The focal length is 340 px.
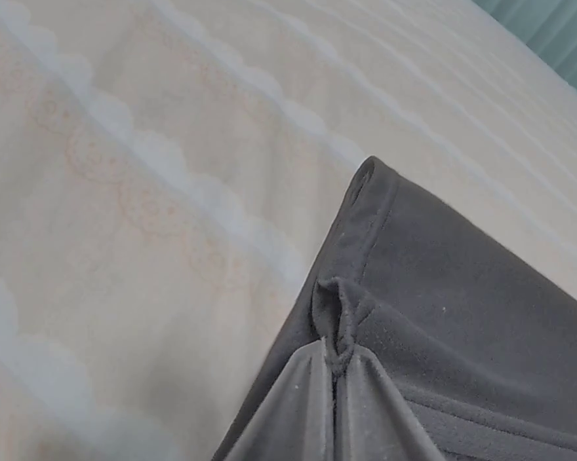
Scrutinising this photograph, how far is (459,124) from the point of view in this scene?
0.811 feet

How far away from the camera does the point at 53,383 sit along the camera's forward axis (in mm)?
80

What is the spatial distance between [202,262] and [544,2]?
1.626 metres

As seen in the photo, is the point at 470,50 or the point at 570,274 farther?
the point at 470,50

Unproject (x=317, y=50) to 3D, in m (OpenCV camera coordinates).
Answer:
(0.018, -0.125, 0.217)

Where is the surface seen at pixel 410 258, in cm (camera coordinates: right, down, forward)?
(5.2, 1.3, 14.1)

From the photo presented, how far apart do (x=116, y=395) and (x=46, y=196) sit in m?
0.066

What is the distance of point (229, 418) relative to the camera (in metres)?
0.094

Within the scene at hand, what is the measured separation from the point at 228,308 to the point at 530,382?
0.140m

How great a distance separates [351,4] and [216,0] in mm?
171

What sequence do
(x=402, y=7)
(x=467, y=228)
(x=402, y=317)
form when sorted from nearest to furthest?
(x=402, y=317)
(x=467, y=228)
(x=402, y=7)

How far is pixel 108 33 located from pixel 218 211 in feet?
0.377

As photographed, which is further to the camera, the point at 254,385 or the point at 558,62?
the point at 558,62

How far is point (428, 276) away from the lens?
14.0 centimetres

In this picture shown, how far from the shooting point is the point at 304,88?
0.188m

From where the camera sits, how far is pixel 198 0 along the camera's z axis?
7.67 inches

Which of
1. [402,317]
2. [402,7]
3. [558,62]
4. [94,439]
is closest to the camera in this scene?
[94,439]

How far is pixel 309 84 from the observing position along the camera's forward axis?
0.191 m

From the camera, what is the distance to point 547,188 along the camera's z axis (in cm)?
25.9

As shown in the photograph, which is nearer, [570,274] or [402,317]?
[402,317]

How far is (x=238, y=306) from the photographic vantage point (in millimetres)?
112

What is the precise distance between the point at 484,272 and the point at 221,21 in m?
0.213

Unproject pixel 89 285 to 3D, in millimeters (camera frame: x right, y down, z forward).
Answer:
(-59, 18, 96)
